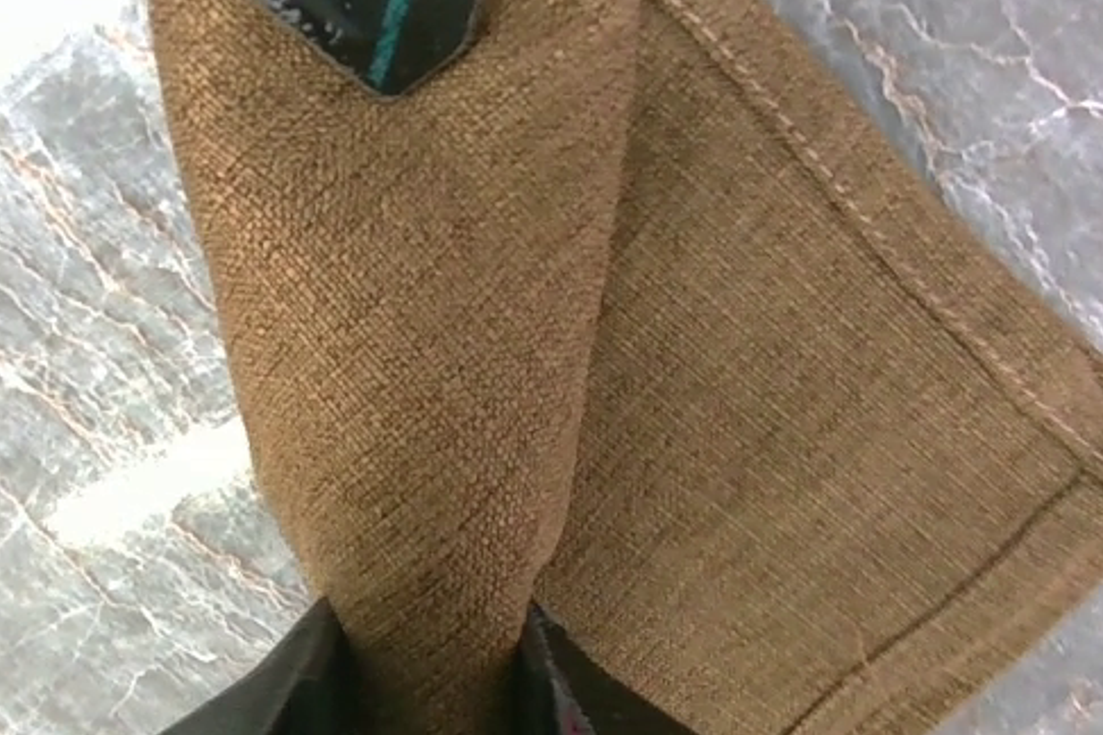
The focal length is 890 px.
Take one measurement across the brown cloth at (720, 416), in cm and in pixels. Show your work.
Real span ≈ 12.7 cm
Edge pixels: (274, 506), (1086, 343)
Span in pixels = √((1086 - 274)² + (506 - 343)²) = 828 px
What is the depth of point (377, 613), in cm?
12.0
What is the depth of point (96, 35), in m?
0.12
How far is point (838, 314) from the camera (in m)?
0.13
